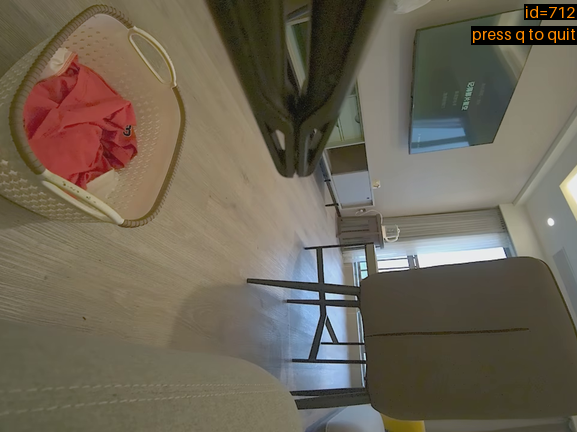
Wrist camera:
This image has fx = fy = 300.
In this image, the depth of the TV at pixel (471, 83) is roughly 189.0 cm.
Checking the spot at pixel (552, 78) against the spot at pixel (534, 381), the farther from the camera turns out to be the spot at pixel (552, 78).
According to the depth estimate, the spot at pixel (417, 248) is 340.3 cm from the camera.
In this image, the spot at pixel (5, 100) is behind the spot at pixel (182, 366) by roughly 4.6 cm.
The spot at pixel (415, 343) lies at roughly 81.2 cm from the camera.
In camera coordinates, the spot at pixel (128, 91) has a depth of 52.4 cm.
